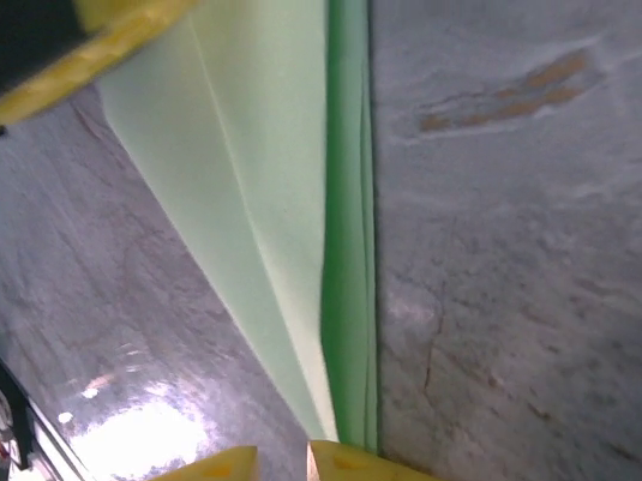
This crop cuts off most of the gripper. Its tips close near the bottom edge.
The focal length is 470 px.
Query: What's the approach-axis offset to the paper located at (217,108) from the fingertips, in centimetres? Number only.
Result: 4.2
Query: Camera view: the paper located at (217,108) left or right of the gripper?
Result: left
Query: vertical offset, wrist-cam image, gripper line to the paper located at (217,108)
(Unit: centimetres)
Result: up by 6.4
